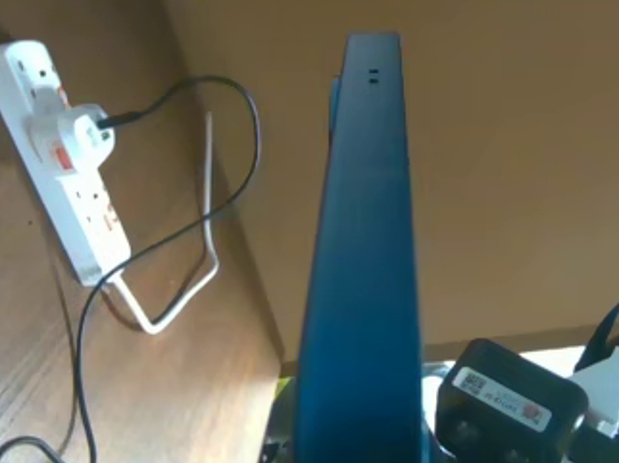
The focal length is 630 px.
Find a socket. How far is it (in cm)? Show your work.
Pixel: (18, 64)
Edges: (6, 44), (110, 268)
Apparent size = sqrt((110 - 6)^2 + (268 - 44)^2) = 247 px
Actual size ≈ 19.4 cm
Depth = focal length * actual size / apparent size = 630 * 19.4 / 247 = 49.5 cm
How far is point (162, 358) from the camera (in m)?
0.659
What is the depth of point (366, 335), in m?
0.076
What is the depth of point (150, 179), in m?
0.698
